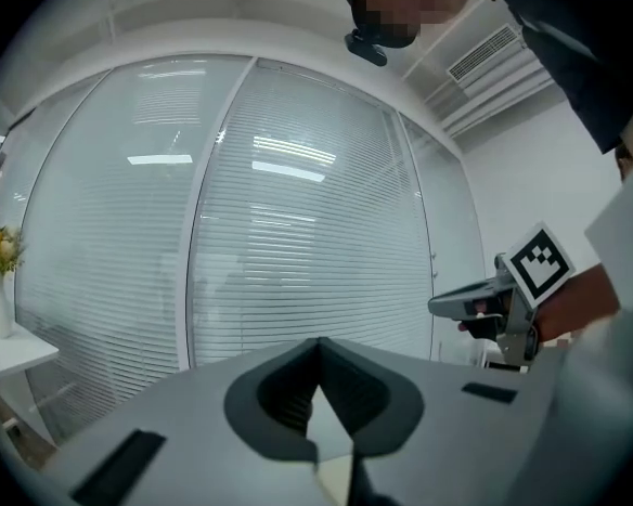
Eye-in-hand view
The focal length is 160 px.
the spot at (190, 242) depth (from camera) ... 0.370m
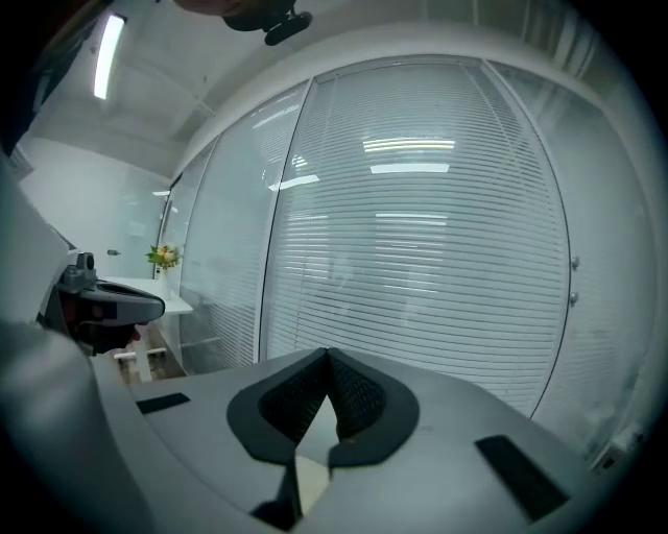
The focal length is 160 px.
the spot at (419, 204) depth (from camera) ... 0.367m
